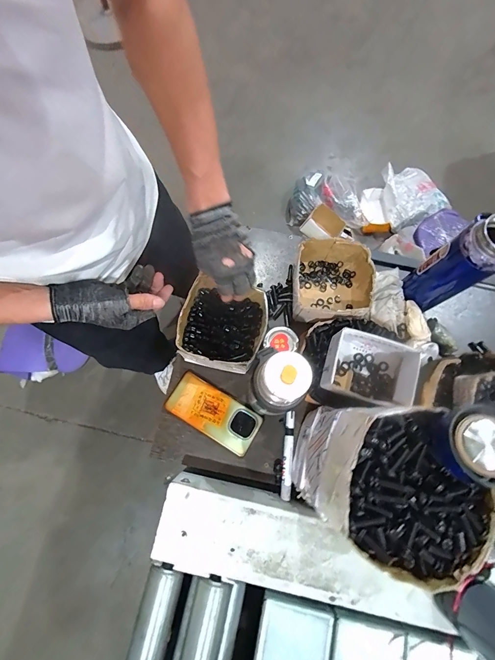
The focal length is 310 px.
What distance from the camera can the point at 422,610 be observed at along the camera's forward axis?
43.1cm

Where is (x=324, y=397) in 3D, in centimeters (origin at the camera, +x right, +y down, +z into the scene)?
(12.2, 10.6, 48.6)

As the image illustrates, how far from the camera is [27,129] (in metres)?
0.24

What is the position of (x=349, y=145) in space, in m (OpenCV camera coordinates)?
(0.510, -0.921, 1.540)

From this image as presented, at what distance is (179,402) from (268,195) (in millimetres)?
1242

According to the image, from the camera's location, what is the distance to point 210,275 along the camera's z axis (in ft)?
1.43

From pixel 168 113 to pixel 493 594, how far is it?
697mm

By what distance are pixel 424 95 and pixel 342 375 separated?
188.0cm

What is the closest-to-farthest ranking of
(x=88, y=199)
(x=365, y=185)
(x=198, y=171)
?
(x=88, y=199) < (x=198, y=171) < (x=365, y=185)

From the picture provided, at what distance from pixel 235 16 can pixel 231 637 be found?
265.5 centimetres

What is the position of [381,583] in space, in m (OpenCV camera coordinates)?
(0.195, 0.368, 0.449)

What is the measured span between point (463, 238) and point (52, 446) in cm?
141.6

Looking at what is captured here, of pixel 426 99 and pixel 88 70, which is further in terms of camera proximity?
pixel 426 99

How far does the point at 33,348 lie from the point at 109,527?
68.0cm

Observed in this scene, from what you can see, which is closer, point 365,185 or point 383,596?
point 383,596

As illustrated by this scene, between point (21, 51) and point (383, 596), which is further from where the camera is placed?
point (383, 596)

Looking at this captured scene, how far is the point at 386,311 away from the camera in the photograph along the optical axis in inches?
22.80

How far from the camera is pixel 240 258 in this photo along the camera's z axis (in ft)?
1.39

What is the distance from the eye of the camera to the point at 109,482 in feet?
3.75

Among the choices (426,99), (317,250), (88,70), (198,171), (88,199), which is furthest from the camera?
(426,99)

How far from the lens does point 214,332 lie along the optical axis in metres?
0.56

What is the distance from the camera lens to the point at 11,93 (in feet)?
0.73

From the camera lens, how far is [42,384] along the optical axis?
115.9 cm
